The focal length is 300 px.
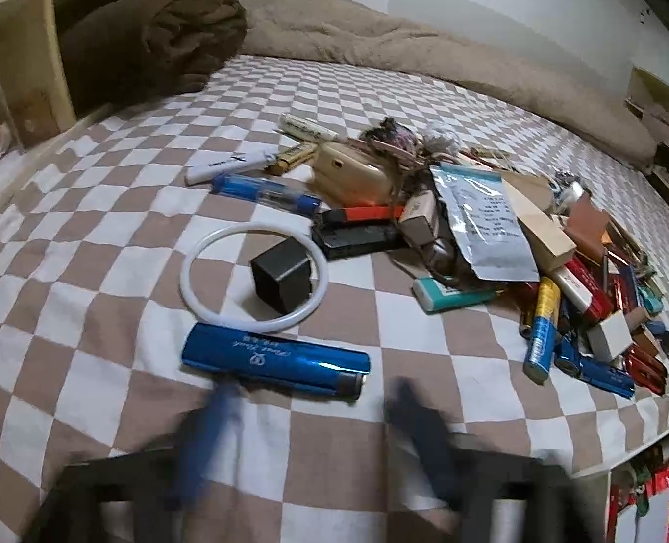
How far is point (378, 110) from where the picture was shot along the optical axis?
47.8cm

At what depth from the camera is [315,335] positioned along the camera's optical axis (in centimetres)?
13.8

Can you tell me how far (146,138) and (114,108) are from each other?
0.605 feet

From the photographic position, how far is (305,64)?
0.721 metres

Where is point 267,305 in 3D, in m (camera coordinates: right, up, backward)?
(-0.033, -0.017, -0.146)

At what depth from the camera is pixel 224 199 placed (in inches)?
8.14

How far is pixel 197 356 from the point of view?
11.2cm

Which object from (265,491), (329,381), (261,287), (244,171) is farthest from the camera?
(244,171)

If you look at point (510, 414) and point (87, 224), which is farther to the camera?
point (87, 224)

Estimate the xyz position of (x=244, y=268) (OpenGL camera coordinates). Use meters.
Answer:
(-0.050, 0.002, -0.161)

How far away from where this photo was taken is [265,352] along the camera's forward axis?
0.116 meters

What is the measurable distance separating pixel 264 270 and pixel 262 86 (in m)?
0.504

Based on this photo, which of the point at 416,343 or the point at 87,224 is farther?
the point at 87,224

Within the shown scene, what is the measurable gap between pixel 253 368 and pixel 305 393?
2.4 centimetres

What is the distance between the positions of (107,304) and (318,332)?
0.114m

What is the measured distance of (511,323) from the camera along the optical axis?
6.89 inches

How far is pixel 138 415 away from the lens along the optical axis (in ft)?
0.308

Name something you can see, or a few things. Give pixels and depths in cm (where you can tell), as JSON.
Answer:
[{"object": "white ring", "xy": [255, 274]}, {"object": "black cube", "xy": [282, 277], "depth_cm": 13.4}]
